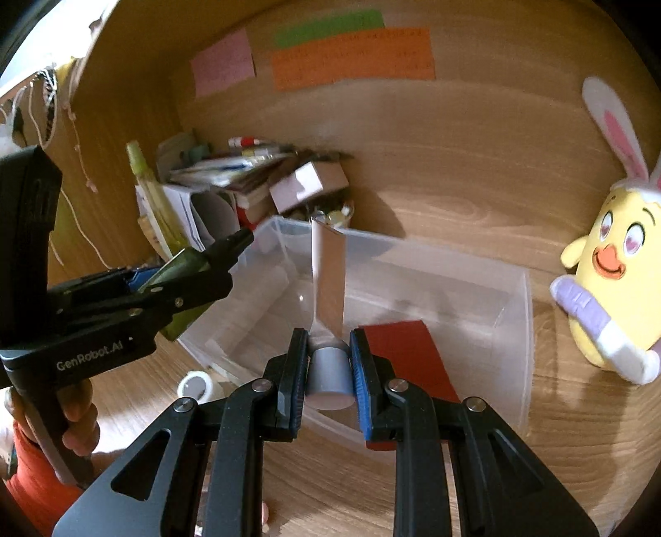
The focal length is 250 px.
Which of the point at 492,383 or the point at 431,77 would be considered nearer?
the point at 492,383

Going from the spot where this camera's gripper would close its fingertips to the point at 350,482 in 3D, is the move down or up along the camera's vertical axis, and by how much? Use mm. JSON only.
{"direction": "down", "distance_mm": 110}

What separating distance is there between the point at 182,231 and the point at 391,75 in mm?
342

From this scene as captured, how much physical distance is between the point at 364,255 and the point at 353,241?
0.017 m

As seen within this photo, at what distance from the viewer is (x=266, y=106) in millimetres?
303

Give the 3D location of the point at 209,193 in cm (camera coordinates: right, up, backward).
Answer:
(-13.6, 9.4, -26.5)

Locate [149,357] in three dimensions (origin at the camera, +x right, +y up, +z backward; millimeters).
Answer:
(-213, -100, -242)

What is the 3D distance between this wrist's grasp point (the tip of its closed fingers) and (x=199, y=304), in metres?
0.075

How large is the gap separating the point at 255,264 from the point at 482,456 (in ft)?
0.824

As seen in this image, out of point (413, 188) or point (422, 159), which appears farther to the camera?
point (413, 188)

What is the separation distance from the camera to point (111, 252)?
0.345m

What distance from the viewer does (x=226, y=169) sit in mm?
267

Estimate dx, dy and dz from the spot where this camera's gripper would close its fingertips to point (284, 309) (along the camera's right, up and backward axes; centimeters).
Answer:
(-4.6, -0.2, -14.6)

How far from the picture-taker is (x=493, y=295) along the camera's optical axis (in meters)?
0.189

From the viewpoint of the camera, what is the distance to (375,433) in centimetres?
6.2

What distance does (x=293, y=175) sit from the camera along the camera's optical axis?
27.7 centimetres

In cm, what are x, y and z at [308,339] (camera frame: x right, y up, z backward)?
(-0.8, -3.0, -11.4)

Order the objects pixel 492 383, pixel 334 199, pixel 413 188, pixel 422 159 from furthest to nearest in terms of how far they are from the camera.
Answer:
pixel 334 199
pixel 413 188
pixel 422 159
pixel 492 383

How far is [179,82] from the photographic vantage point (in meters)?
0.326

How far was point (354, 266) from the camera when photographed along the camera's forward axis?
0.255 m

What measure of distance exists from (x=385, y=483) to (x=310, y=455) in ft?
0.195

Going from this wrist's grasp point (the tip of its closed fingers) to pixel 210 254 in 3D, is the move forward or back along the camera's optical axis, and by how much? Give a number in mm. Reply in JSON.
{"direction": "forward", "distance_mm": 24}

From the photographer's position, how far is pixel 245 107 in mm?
316

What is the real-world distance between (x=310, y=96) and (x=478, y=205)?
0.814ft

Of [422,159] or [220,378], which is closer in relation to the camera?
[220,378]

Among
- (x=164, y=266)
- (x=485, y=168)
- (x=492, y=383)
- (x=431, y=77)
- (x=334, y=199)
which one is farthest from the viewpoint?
(x=334, y=199)

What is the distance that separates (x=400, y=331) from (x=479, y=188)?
19.1 cm
